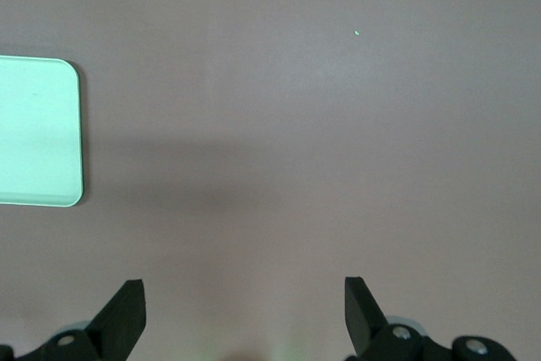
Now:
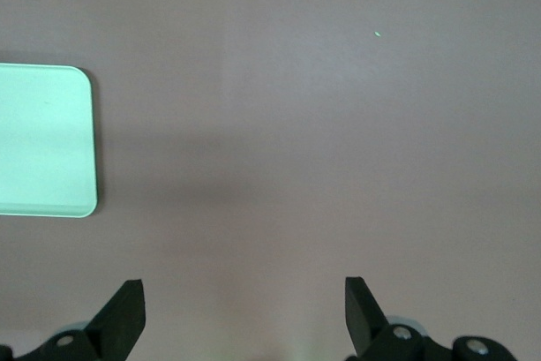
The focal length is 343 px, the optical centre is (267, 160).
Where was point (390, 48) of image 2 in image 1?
[369, 47]
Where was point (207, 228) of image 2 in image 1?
[190, 220]
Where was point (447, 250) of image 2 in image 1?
[426, 246]
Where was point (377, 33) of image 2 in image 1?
[356, 32]
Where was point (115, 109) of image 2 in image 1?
[101, 101]
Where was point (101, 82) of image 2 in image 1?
[88, 75]
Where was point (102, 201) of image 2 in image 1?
[88, 191]
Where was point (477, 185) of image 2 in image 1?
[454, 182]
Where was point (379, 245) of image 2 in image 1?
[358, 240]
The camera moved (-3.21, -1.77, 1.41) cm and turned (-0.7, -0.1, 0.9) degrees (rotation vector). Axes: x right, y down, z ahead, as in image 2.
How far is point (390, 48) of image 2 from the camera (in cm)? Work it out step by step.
Match in image 1: (369, 47)
Lens distortion: small
With the camera's turn undone = (369, 47) rotated by (0.7, 0.1, -0.9) degrees = (368, 41)
Shift in x = 368 − 390 = -22 px
Pixels from centre = 368 − 267 = 101 px
Depth = (focal length × move right − pixels from centre × move ahead) ÷ shift = (343 × (-3.21) − 101 × 1.41) ÷ (-22) = (-1101.03 − 142.41) ÷ (-22) = -1243.44 ÷ (-22) = 56.5 cm
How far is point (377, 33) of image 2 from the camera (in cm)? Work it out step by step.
Match in image 1: (356, 32)
Lens distortion: small
With the camera's turn undone = (356, 32) rotated by (0.7, 0.1, -0.9) degrees = (355, 26)
Shift in x = 355 − 377 = -22 px
Pixels from centre = 355 − 267 = 88 px
Depth = (focal length × move right − pixels from centre × move ahead) ÷ shift = (343 × (-3.21) − 88 × 1.41) ÷ (-22) = (-1101.03 − 124.08) ÷ (-22) = -1225.11 ÷ (-22) = 55.7 cm
